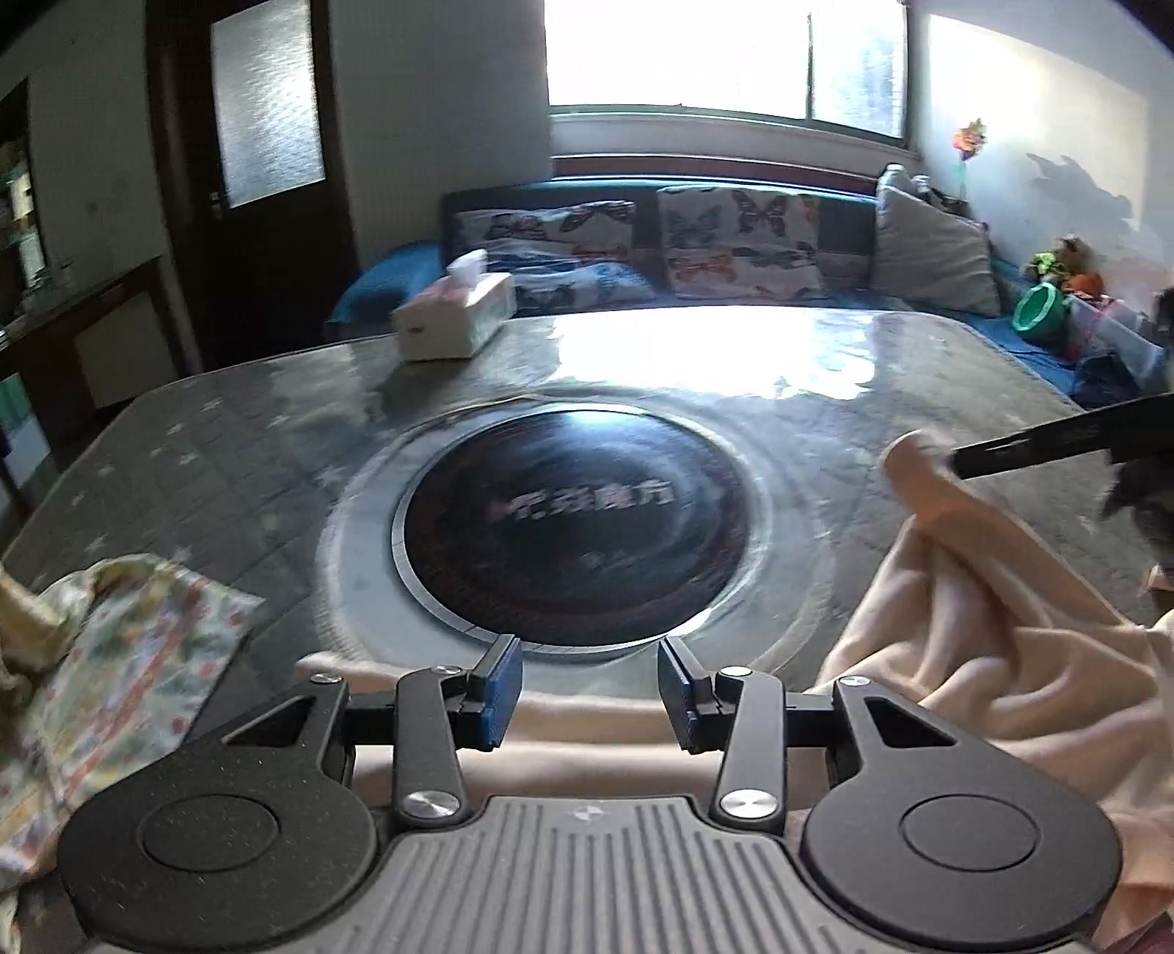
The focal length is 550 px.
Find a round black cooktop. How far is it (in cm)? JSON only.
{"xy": [580, 514], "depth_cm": 32.9}
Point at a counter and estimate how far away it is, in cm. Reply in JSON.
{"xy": [221, 456], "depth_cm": 40.2}
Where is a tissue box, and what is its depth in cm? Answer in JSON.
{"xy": [452, 318], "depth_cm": 48.4}
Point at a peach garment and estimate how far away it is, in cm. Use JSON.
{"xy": [991, 661], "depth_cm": 20.0}
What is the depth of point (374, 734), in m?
0.091
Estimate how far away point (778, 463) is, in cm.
36.0
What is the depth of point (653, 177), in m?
1.807
